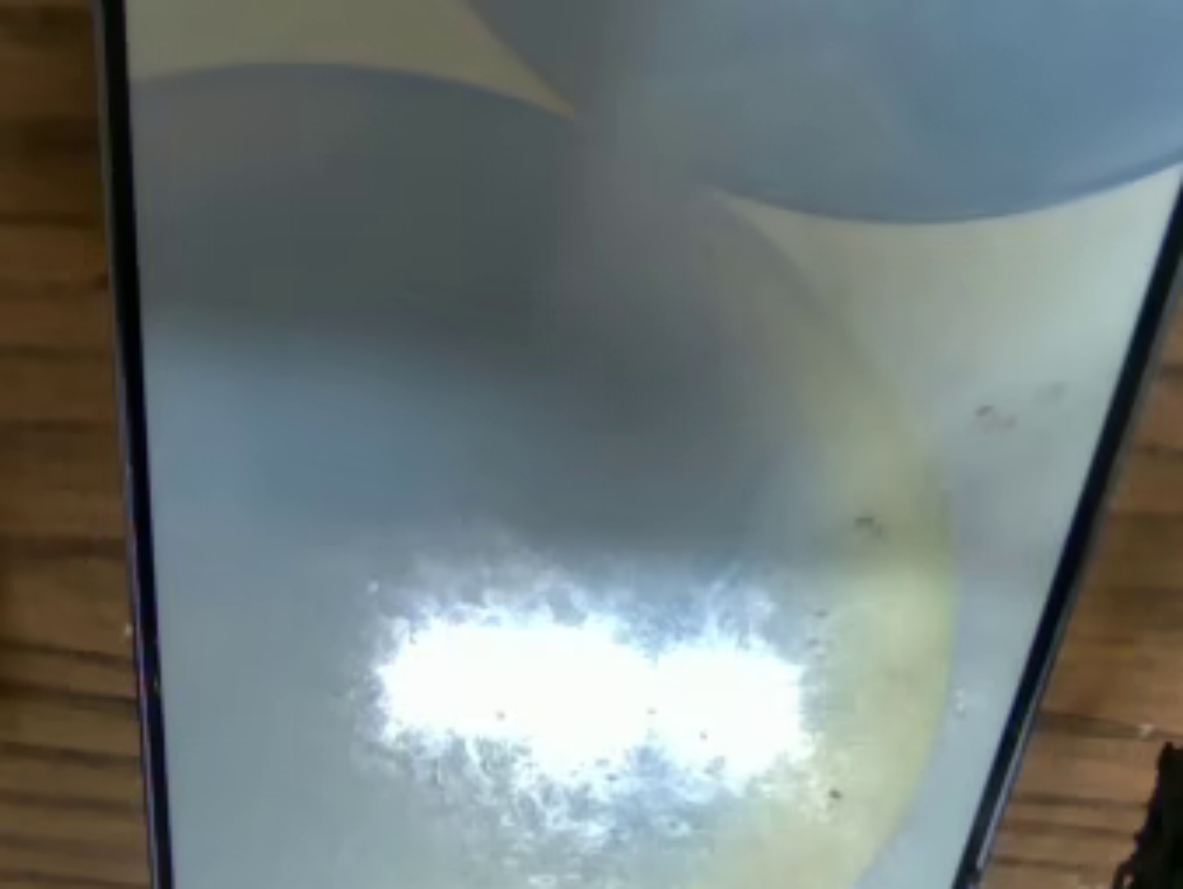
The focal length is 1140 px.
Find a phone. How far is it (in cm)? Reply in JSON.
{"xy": [670, 138], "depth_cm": 8.0}
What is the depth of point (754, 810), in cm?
10.4
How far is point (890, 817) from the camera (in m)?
0.10
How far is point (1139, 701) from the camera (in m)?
0.11
